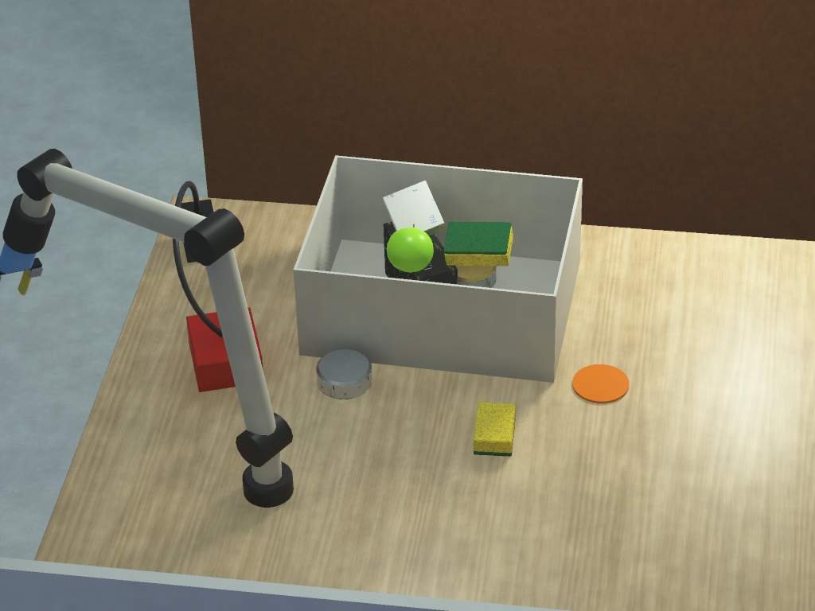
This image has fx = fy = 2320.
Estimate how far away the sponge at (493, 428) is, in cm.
345.0
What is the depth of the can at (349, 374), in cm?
350.1
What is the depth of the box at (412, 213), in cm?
355.4
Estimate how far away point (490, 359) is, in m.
3.550
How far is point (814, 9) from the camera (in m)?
3.833
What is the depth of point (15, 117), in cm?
565.5
